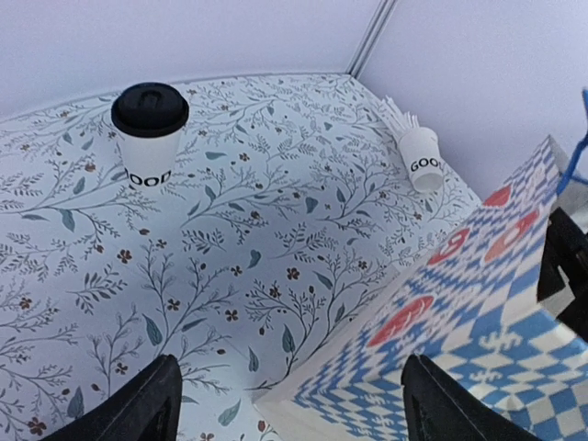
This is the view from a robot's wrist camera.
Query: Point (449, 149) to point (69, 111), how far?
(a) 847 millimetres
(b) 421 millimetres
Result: (a) 847 millimetres
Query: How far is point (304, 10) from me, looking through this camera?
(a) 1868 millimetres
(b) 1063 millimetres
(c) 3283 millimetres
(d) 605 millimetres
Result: (d) 605 millimetres
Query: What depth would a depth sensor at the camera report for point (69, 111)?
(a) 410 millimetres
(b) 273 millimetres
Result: (a) 410 millimetres
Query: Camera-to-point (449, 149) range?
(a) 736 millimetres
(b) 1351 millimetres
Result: (a) 736 millimetres
